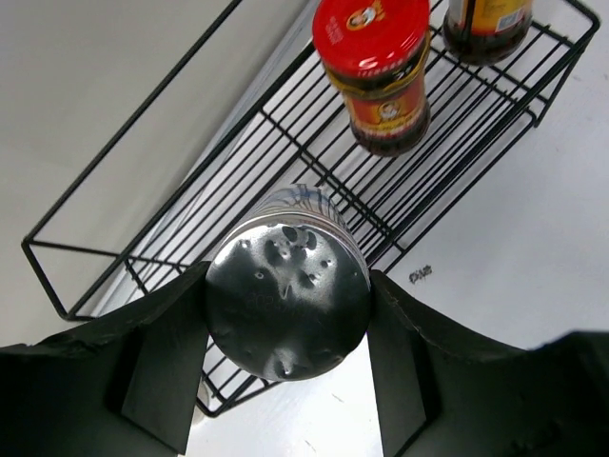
camera range to point (353, 80) (cm)	21.5
measured depth of point (189, 218) (cm)	53.9
distance from camera to point (101, 294) (cm)	57.7
point (539, 114) camera distance (cm)	42.7
front-most of point (274, 261), point (281, 419)	point (274, 261)
sensor-to-point (440, 341) distance (cm)	7.6
point (440, 341) ↔ point (353, 80) distance (cm)	17.7
